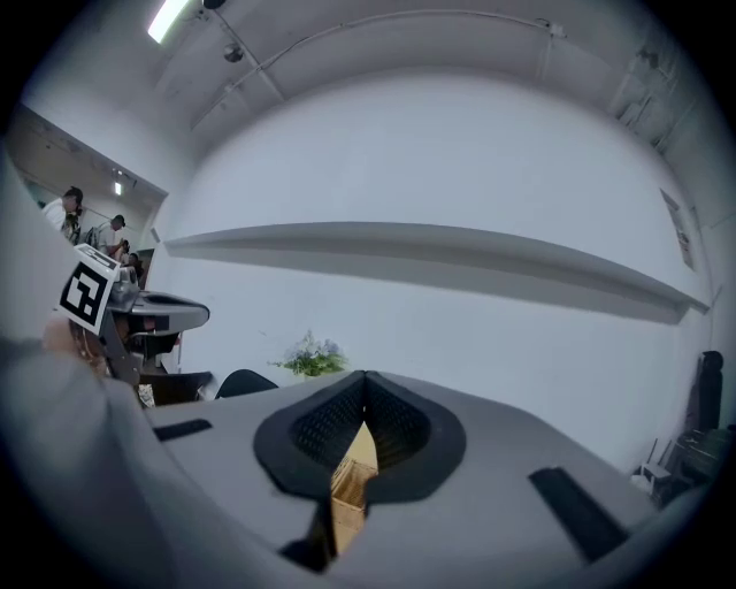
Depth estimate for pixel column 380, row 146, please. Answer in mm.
603
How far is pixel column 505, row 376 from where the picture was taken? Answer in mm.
479
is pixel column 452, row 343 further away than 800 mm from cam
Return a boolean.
false
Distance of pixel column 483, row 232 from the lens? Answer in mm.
455
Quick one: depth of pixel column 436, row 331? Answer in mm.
580
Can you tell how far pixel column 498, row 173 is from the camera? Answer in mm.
452
